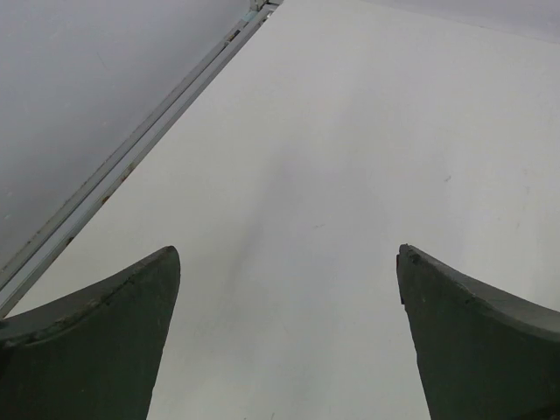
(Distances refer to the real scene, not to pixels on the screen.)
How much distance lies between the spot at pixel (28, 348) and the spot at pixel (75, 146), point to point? approx. 30.2 cm
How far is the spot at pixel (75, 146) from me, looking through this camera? approx. 32.4 cm
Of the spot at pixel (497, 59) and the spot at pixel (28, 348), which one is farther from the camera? the spot at pixel (497, 59)
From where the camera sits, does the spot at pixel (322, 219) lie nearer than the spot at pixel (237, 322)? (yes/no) no
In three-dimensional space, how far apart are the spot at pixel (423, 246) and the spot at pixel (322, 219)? approx. 7.5 cm
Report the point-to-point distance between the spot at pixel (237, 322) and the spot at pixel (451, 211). approx. 17.8 cm
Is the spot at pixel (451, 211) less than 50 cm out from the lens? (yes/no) yes
